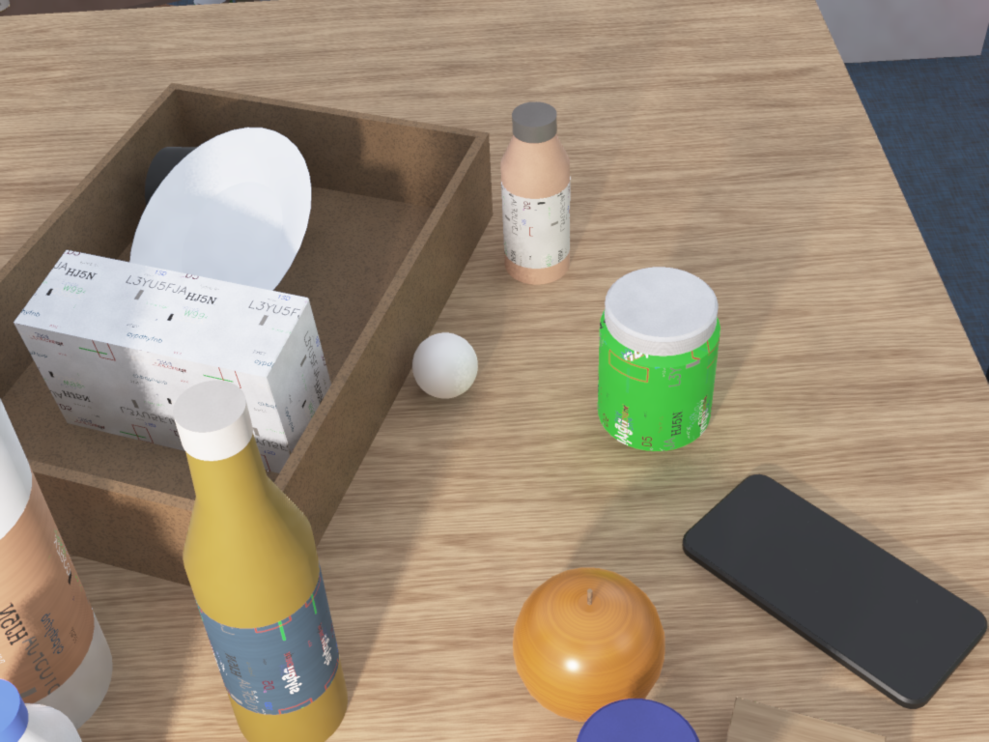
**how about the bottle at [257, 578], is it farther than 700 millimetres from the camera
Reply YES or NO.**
NO

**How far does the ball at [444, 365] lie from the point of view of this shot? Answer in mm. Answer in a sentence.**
The ball at [444, 365] sits about 825 millimetres away.

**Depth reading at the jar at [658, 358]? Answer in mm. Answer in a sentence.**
That's 756 millimetres.

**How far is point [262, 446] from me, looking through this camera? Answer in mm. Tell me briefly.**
Around 791 millimetres.

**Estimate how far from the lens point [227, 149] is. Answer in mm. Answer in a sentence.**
Point [227, 149] sits about 902 millimetres away.

